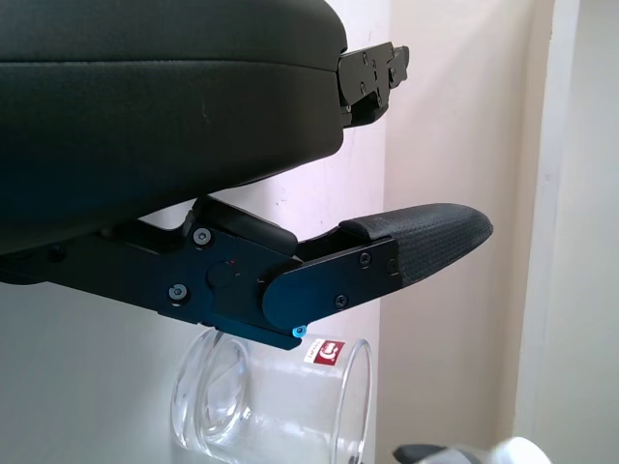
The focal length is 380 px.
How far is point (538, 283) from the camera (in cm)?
26.6
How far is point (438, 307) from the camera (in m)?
0.348
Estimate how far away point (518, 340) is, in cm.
28.0
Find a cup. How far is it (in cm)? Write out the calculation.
Location: (276, 407)
Opposite edges: (173, 394), (371, 405)
Size in the image = √((371 − 173)² + (405 − 394)²) = 198 px
Physical size ≈ 7.6 cm
Depth = focal length × physical size ÷ size in the image = 380 × 7.6 ÷ 198 = 14.6 cm
